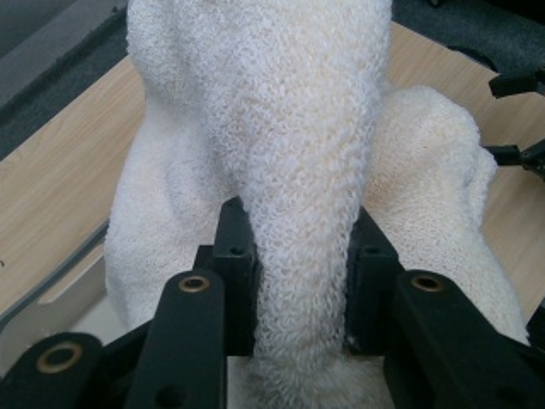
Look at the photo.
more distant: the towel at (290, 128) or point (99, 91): Point (99, 91)
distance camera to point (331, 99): 8 centimeters
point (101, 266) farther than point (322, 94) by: 29 centimeters
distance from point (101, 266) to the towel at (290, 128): 35 centimeters
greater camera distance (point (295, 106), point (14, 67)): Point (14, 67)
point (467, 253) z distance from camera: 10 centimeters
